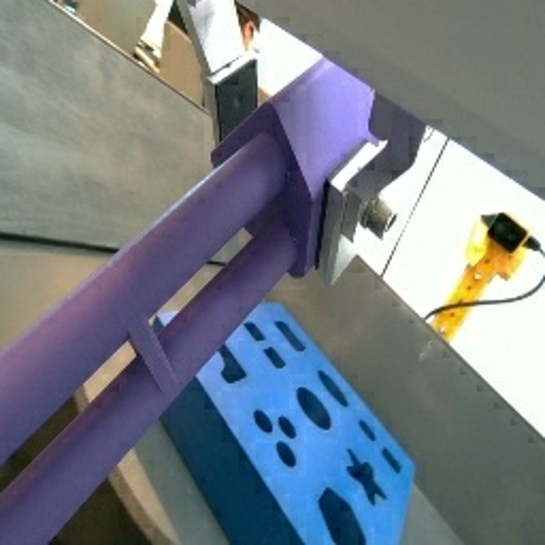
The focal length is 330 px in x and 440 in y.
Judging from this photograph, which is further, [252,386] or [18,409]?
[252,386]

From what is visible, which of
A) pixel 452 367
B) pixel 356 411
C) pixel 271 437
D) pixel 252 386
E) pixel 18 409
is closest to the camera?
pixel 18 409

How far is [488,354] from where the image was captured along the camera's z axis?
169.3 centimetres

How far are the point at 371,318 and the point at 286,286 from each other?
0.486 ft

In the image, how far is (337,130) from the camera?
11.2cm

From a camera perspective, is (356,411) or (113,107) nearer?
(356,411)

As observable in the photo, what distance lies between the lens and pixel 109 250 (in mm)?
401

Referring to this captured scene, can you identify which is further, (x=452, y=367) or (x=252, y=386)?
(x=452, y=367)

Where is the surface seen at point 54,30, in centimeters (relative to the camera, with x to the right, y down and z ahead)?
(-23.7, -20.3, 36.8)

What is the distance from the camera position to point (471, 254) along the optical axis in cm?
52.0

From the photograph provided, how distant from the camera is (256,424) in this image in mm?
263

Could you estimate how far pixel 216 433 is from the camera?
0.814 ft

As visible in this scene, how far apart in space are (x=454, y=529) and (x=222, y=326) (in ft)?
1.633

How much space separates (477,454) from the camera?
17.70 inches

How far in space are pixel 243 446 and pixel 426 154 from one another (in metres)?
1.381

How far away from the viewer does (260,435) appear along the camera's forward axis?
257mm

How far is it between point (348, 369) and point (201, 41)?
469mm

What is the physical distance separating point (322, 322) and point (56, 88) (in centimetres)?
43.3

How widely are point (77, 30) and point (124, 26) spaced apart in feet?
6.836

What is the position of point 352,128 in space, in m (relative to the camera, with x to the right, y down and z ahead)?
(0.030, -0.038, 0.116)

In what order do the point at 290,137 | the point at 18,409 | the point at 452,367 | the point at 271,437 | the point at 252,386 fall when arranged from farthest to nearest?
the point at 452,367 → the point at 252,386 → the point at 271,437 → the point at 290,137 → the point at 18,409

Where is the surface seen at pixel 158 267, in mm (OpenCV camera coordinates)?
(-27, -1, 85)

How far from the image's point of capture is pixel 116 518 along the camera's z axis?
0.153 metres
